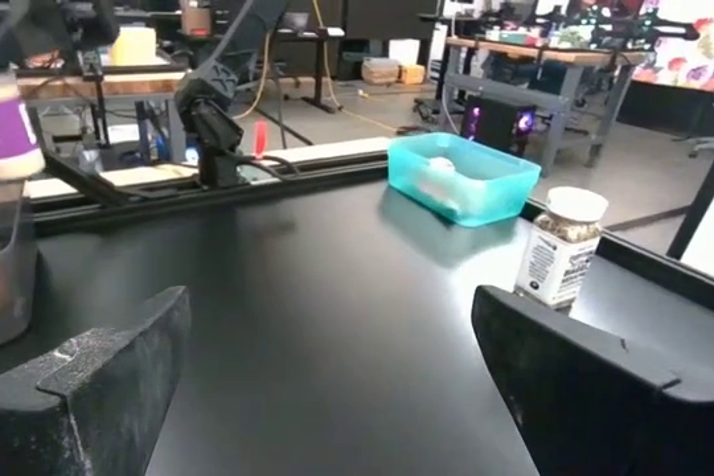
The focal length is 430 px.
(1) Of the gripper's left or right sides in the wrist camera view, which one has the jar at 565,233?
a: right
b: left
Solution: a
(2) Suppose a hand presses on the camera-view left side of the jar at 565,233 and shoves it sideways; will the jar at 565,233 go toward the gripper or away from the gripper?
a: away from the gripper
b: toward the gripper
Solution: a
